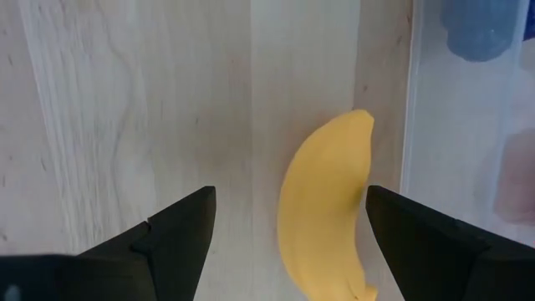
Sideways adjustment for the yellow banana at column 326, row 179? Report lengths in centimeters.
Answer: Right: 1.2cm.
